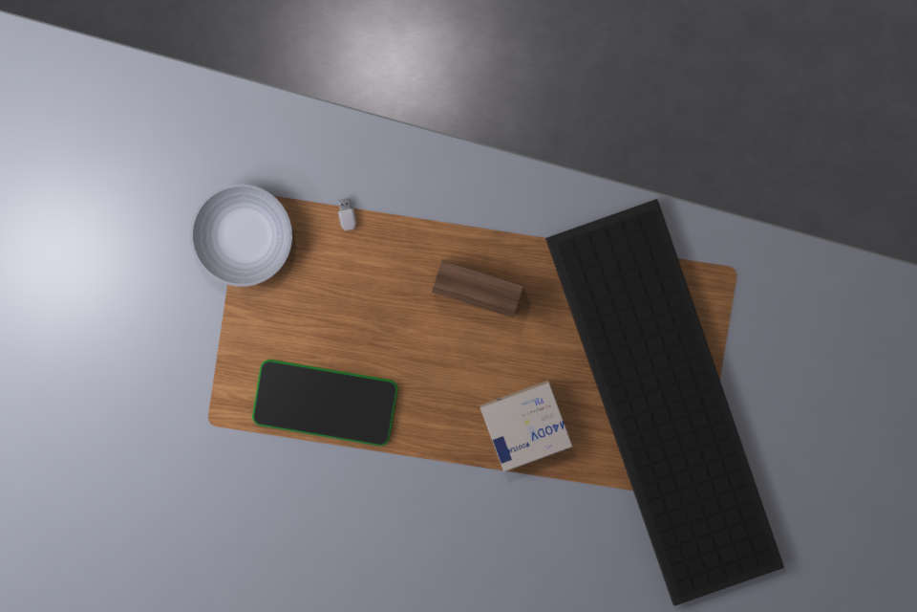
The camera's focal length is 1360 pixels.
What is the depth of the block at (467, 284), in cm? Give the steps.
True size ≈ 9.3 cm
Opposite edges: (436, 275), (518, 301)
Size in the image = √((518 − 436)² + (301 − 275)²) = 86 px
Distance from the camera = focal length × true size / size in the image = 1360 × 9.3 / 86 = 147.1 cm
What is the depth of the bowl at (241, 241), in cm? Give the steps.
True size ≈ 11.1 cm
Opposite edges: (241, 185), (241, 286)
Size in the image = 286 − 185 = 101 px
Distance from the camera = focal length × true size / size in the image = 1360 × 11.1 / 101 = 149.5 cm
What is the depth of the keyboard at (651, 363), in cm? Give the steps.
True size ≈ 43.3 cm
Opposite edges: (601, 218), (729, 586)
Size in the image = √((729 − 601)² + (586 − 218)²) = 390 px
Distance from the camera = focal length × true size / size in the image = 1360 × 43.3 / 390 = 151.0 cm
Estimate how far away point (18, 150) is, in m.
1.508
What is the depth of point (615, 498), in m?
1.526
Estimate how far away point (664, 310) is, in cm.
149.8
